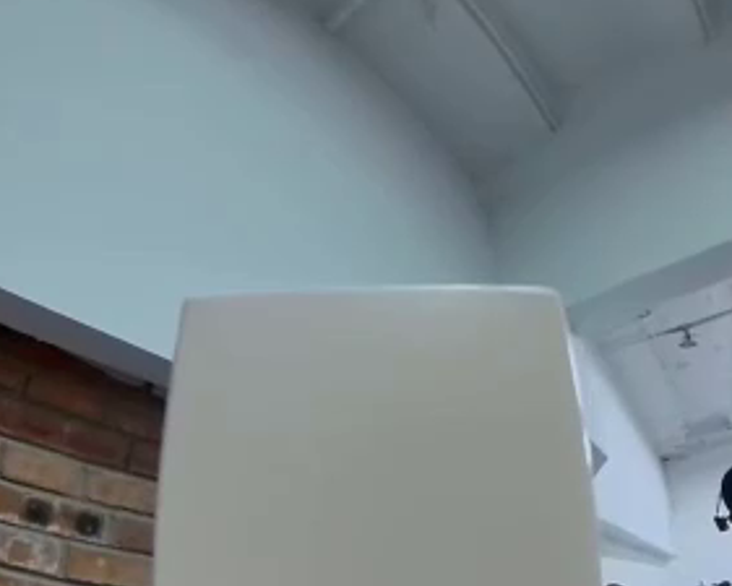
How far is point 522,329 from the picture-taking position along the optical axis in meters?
0.079

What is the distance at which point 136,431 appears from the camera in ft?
1.783

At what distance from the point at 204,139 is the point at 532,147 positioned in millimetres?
1772

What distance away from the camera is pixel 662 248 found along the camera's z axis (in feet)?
4.114

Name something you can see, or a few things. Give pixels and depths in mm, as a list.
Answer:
- folder (368,545): 59 mm

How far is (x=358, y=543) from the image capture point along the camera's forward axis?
60 millimetres

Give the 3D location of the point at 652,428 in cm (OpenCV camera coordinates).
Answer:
(389.9, 158.0, 433.4)

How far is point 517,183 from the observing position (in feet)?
6.525

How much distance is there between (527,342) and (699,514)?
6396 mm

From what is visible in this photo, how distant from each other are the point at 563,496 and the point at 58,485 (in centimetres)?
62.6

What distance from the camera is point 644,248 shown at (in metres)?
1.310

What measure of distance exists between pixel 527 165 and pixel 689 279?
1011mm

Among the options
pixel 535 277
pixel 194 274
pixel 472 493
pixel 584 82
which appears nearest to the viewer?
pixel 472 493

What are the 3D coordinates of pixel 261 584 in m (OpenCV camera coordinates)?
(-0.020, 0.051, 0.056)

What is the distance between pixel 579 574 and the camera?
0.174 feet

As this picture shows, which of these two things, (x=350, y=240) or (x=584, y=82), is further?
(x=584, y=82)

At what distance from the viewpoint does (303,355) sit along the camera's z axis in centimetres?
8.0

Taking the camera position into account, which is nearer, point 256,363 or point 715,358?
point 256,363
